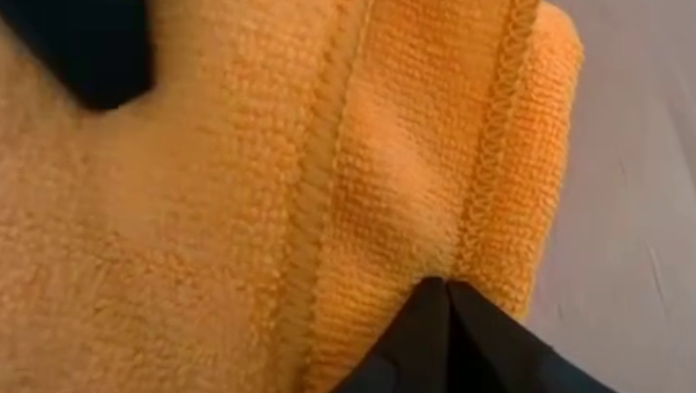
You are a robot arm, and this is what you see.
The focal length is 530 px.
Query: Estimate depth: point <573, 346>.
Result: 96 millimetres
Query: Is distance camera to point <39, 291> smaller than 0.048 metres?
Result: no
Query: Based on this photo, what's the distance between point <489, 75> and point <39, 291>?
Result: 89 millimetres
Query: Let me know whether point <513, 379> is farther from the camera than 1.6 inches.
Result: yes
